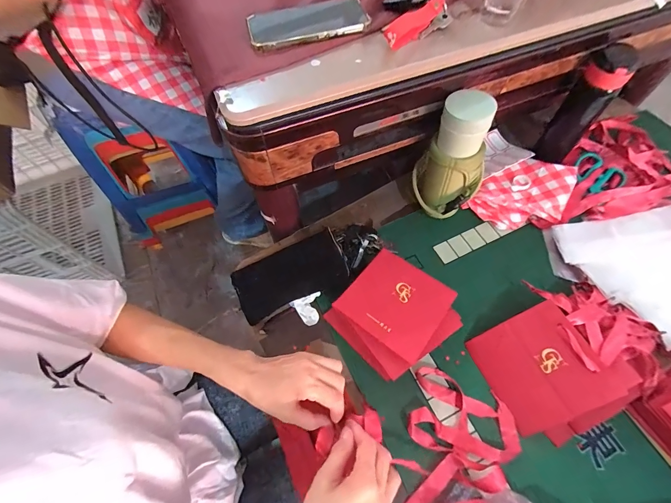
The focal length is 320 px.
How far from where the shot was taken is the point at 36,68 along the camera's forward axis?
60.9cm

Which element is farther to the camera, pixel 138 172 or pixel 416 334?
pixel 138 172

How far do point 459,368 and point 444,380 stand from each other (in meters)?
0.035

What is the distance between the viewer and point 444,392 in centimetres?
45.7

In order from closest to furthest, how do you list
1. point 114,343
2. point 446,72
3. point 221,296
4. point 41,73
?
point 114,343 → point 446,72 → point 41,73 → point 221,296

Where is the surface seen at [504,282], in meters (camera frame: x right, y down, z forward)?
(0.291, 0.053, 0.542)

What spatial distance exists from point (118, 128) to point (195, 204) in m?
0.339

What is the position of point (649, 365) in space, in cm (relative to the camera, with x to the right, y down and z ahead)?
(41.6, 15.1, 41.9)

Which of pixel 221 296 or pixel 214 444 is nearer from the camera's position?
pixel 214 444

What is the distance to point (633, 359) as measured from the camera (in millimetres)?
434

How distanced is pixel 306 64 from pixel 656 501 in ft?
2.356

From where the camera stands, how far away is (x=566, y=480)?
16.83 inches

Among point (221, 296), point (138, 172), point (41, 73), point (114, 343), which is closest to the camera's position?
point (114, 343)

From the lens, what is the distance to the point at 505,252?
0.564 metres

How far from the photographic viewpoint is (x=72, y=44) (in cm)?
58.5

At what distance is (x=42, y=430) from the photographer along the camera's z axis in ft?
0.706

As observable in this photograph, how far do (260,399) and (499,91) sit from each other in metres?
0.554

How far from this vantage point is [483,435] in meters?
0.433

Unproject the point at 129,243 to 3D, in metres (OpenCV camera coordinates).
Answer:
(-0.738, -0.029, 1.128)

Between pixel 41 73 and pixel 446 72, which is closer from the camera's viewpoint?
pixel 446 72

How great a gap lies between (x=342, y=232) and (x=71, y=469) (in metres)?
0.461

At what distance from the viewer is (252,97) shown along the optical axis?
0.396m

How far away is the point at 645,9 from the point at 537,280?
43.2 cm
